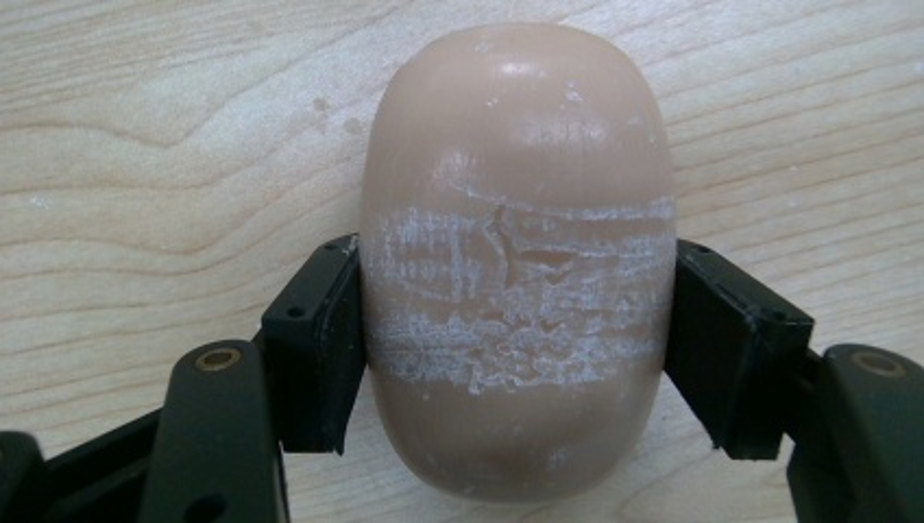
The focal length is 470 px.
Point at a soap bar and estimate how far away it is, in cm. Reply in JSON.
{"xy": [517, 234], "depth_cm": 6.5}
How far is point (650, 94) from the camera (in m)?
0.072
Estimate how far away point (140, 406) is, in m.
0.118
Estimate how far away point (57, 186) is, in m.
0.109
